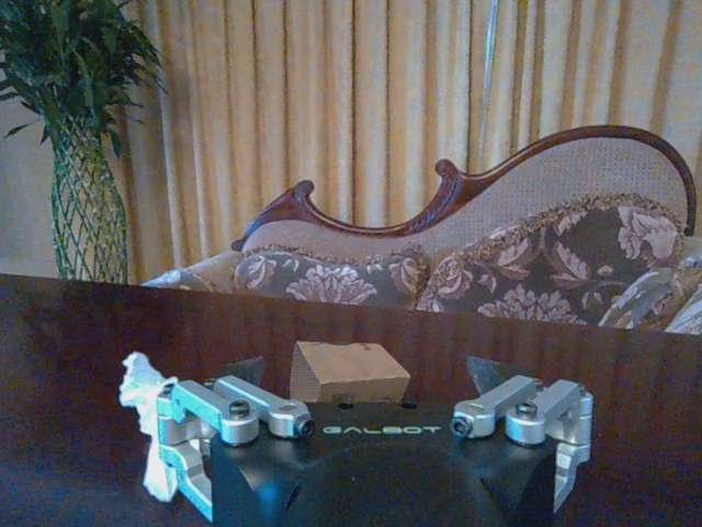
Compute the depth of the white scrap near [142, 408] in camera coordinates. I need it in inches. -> 10.5 in
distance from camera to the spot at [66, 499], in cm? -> 23.1 cm
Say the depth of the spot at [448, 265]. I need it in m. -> 1.382 m
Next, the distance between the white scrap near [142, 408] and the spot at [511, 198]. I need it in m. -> 1.447 m
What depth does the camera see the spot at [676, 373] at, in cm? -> 34.8 cm
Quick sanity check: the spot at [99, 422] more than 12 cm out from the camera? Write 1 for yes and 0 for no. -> 1
